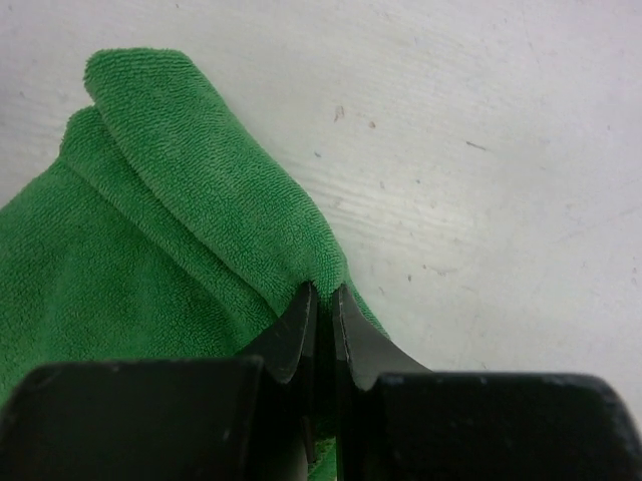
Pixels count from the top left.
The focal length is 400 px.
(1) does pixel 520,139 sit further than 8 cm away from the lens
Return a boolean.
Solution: true
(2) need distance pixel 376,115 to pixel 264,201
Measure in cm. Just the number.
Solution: 6.6
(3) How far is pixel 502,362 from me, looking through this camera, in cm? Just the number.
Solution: 17.7
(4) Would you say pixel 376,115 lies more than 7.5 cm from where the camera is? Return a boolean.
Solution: true
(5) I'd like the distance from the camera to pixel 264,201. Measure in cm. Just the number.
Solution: 14.5
